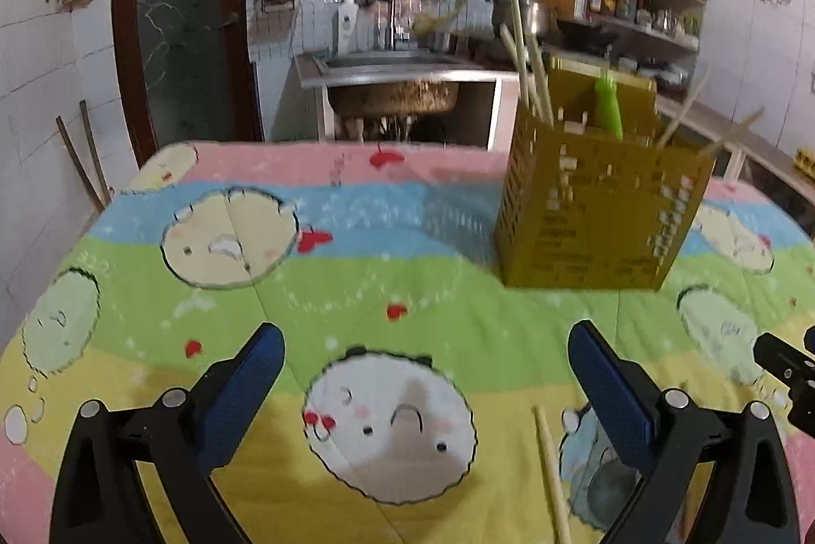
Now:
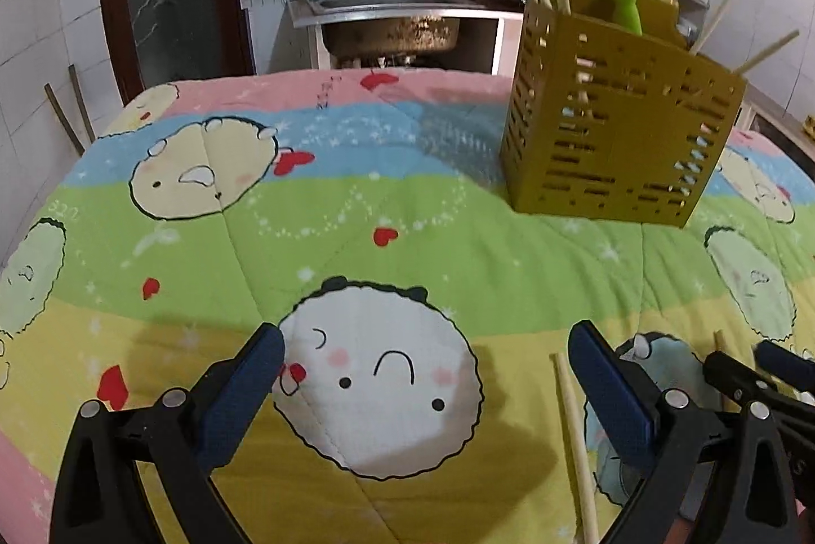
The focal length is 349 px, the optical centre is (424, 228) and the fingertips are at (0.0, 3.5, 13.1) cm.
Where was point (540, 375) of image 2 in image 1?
[523, 424]
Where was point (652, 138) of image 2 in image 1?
[625, 221]
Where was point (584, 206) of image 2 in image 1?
[567, 280]
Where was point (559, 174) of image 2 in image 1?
[544, 255]
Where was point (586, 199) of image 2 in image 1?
[567, 274]
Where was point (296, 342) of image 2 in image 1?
[326, 398]
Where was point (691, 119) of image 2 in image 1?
[661, 202]
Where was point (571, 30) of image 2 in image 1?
[553, 141]
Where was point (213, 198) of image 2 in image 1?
[243, 270]
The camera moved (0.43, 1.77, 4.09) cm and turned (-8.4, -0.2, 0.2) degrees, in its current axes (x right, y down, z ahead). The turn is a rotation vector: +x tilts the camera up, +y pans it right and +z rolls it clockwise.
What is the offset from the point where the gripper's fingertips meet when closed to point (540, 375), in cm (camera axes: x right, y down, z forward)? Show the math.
Match in image 1: (523, 424)
Lens distortion: too large to triangulate
Estimated depth ≈ 14.2 cm
Right of the camera ≈ 5.3 cm
Down from the camera ≈ 6.6 cm
From the fingertips = (right, down, depth) − fingertips = (5.3, 6.6, 14.2) − (0.0, 3.5, 13.1) = (5.3, 3.1, 1.1) cm
Would the fingertips close on that exact spot? no
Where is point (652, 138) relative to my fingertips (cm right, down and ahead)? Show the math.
Match in image 1: (625, 221)
Lens distortion: too large to triangulate
Estimated depth ≈ 17.7 cm
Right of the camera ≈ 14.1 cm
Down from the camera ≈ -5.6 cm
From the fingertips = (right, down, depth) − fingertips = (14.1, -5.6, 17.7) − (0.0, 3.5, 13.1) = (14.1, -9.1, 4.6) cm
Would the fingertips close on that exact spot? no
